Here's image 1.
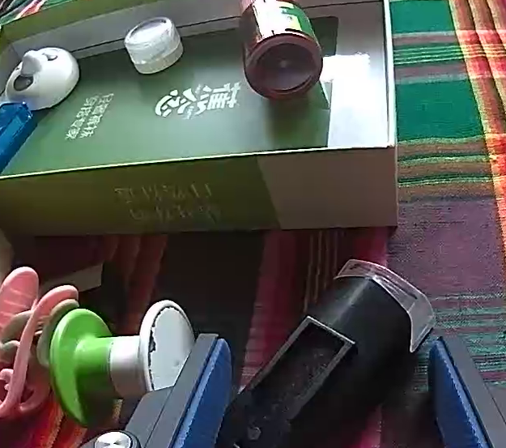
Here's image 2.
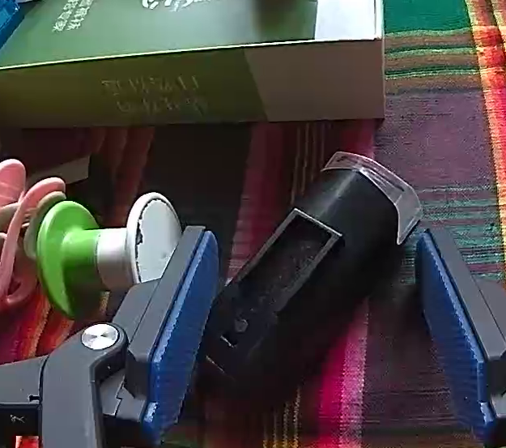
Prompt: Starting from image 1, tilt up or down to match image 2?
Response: down

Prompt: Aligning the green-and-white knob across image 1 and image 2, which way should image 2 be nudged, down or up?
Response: down

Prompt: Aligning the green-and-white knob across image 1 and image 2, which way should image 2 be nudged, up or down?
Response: down

